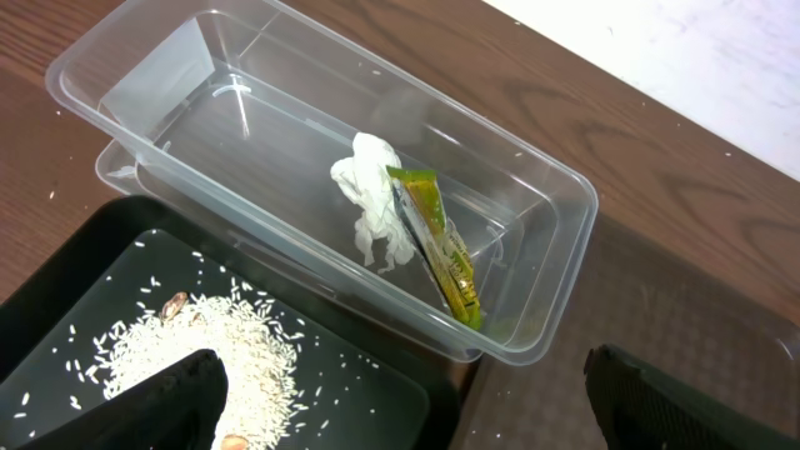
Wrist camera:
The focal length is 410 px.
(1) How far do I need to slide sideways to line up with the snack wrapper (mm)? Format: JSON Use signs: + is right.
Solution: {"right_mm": 25}
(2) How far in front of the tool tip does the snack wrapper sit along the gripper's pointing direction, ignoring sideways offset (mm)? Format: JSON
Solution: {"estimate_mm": 190}
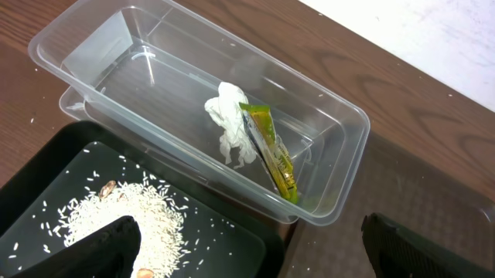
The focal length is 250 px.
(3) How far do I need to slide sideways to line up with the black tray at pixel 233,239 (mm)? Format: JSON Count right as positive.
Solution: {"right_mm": -18}
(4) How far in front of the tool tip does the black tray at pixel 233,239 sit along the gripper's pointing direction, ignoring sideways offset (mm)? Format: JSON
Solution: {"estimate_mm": 142}
